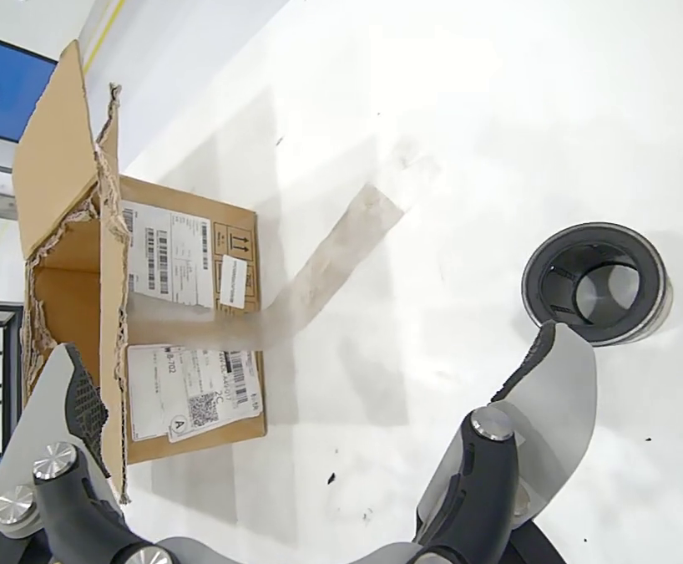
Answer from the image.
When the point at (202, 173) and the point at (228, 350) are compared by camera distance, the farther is the point at (202, 173).
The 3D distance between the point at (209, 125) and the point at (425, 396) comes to 44.1 cm.
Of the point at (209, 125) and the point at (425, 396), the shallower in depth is the point at (425, 396).
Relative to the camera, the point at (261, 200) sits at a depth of 43.7 cm.
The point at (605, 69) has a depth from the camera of 23.6 cm.
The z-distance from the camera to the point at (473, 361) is 26.8 cm.
